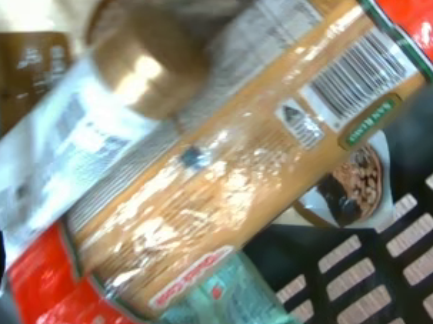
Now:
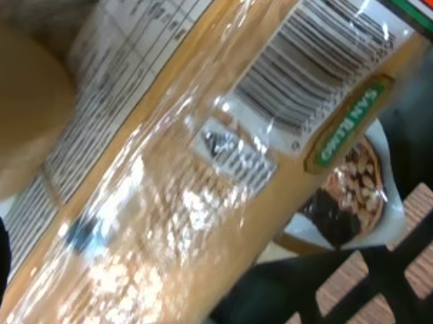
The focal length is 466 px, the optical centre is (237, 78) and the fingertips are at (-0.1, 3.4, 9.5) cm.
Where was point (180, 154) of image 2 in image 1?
[268, 115]
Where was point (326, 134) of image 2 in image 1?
[355, 125]
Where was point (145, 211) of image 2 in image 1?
[237, 147]
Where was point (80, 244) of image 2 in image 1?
[189, 162]
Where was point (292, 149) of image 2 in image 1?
[334, 126]
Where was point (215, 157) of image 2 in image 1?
[288, 121]
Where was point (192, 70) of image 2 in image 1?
[288, 66]
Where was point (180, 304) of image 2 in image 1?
[242, 216]
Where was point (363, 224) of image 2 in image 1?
[363, 212]
